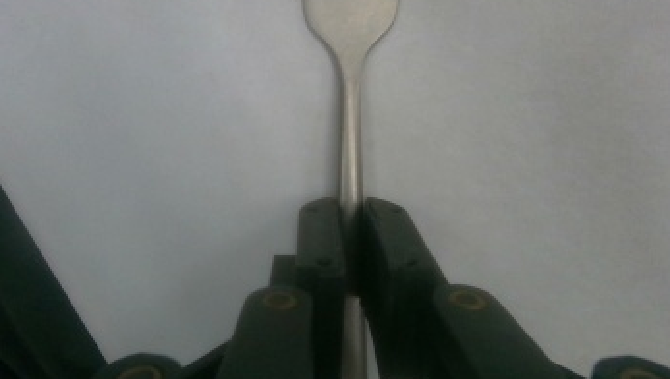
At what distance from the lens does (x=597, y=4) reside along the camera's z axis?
0.11m

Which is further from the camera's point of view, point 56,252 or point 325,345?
point 56,252

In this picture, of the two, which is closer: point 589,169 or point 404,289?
point 404,289

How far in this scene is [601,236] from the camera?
11.6 centimetres

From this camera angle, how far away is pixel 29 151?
103 mm

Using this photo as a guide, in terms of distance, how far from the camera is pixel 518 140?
0.11 meters

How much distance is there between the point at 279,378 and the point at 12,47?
0.11m

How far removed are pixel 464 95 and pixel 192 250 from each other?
0.267 feet

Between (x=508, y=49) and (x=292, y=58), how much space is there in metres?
0.06

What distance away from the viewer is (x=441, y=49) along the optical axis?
0.11 m

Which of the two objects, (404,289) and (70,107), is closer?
(404,289)

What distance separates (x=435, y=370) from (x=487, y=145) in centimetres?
6.6

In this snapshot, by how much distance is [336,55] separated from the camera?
9.4cm

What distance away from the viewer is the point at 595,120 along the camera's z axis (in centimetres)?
11.3

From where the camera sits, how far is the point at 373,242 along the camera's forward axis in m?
0.08

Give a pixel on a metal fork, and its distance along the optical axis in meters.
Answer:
(350, 116), 0.106 meters

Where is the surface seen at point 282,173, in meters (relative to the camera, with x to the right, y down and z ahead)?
(-0.014, -0.004, 0.109)

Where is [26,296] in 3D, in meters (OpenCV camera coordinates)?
(-0.084, 0.029, 0.108)
